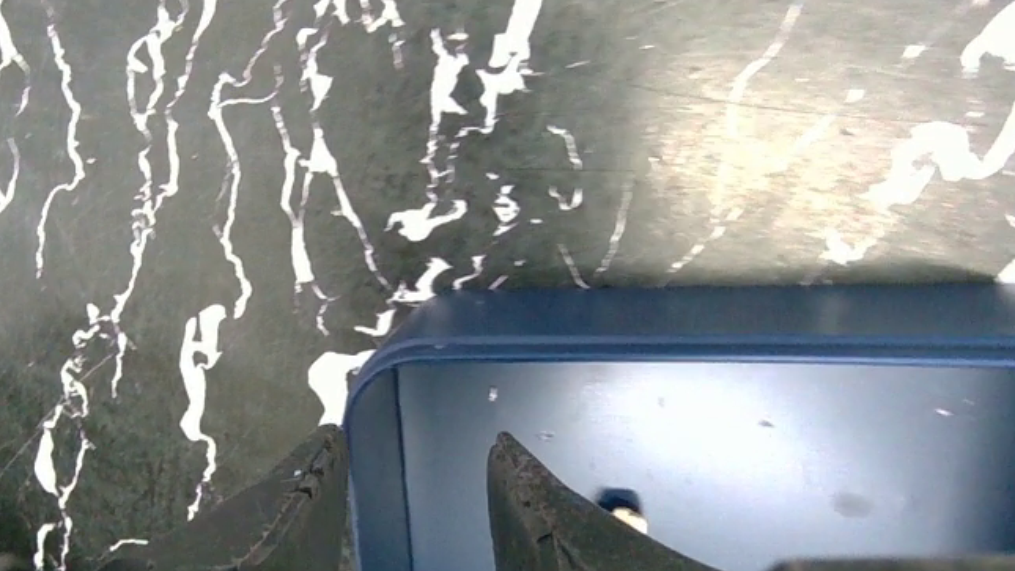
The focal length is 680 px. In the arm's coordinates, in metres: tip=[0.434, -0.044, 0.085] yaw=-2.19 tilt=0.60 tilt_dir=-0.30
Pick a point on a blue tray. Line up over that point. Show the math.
Blue tray: pixel (823, 422)
Where the gripper would land: (460, 358)
Offset right in the image: about 0.104 m
Offset up in the image: about -0.012 m
Image right, in the arm's axes = (cos(yaw), sin(yaw)) = (cos(-2.19), sin(-2.19)) = (-0.580, -0.814)
Image up, in the arm's axes = (-sin(yaw), cos(yaw)) = (0.814, -0.580)
Move = offset right * image right + offset up * image up = 0.104 * (-0.580, -0.814) + (-0.012) * (0.814, -0.580) = (-0.070, -0.078) m
Goal = tip + move = (0.434, -0.044) + (-0.070, -0.078) = (0.364, -0.122) m
Distance to move = sqrt((-0.070)^2 + (-0.078)^2) = 0.105 m
Already lined up (within 0.02 m)? 0.105 >= 0.02, so no
